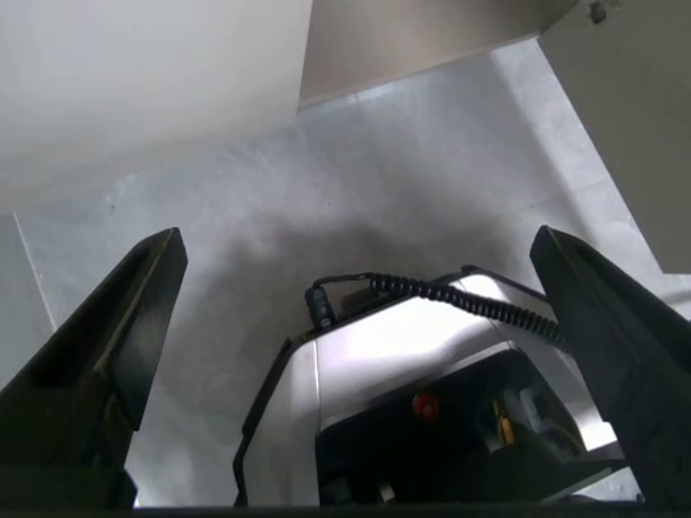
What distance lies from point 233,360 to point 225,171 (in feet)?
0.943

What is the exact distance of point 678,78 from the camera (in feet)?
1.678

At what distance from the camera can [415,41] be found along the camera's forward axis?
2.049ft

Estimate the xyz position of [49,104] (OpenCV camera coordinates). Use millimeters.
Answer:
(-216, -113, 332)

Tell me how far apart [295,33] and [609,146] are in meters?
0.477

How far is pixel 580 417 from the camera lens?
1.796ft

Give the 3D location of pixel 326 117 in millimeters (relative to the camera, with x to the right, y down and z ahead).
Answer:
(-31, -219, 726)

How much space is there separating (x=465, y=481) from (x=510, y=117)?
556 millimetres

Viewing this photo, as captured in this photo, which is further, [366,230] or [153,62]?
[366,230]

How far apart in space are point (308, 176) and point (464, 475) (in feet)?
1.504

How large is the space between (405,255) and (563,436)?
1.100 ft

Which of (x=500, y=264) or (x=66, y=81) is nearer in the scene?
(x=66, y=81)

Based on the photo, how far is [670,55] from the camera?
507mm

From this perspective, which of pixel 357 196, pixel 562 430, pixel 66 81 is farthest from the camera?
pixel 357 196

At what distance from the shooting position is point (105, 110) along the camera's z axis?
0.375 m

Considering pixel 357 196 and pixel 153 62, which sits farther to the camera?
pixel 357 196

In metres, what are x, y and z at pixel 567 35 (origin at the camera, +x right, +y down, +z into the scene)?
(0.283, -0.286, 0.610)

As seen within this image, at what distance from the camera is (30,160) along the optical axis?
418mm

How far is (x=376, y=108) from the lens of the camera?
0.736m

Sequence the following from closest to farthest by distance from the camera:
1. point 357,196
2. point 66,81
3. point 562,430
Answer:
point 66,81 < point 562,430 < point 357,196

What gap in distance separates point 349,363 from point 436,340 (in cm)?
9.9

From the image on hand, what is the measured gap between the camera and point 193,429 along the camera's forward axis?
0.711 m

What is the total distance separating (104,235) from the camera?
2.193 ft
